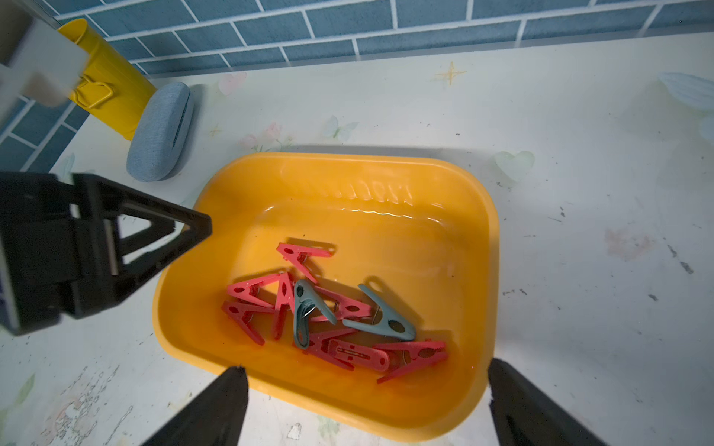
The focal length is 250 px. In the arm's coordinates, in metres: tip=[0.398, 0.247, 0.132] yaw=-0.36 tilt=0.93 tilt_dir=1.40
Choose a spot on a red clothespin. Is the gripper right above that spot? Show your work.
Red clothespin: pixel (420, 349)
Spot straight below the gripper: (396, 367)
Gap right in the image ≈ 0.019 m
Gap up in the image ≈ 0.012 m
Image right, in the arm's axes = (cos(yaw), sin(yaw)) = (cos(-0.36), sin(-0.36)) = (0.936, -0.352)
Image up, in the arm's axes = (-sin(yaw), cos(yaw)) = (0.352, 0.936)
Move = gap right * image right + gap up * image up = 0.019 * (0.936, -0.352) + 0.012 * (0.352, 0.936) = (0.022, 0.005) m
Target = tip + move = (0.398, 0.247) + (0.022, 0.005) = (0.420, 0.252) m
Length of the move = sqrt(0.022^2 + 0.005^2) = 0.023 m
Lined up (within 0.02 m)? 0.023 >= 0.02, so no
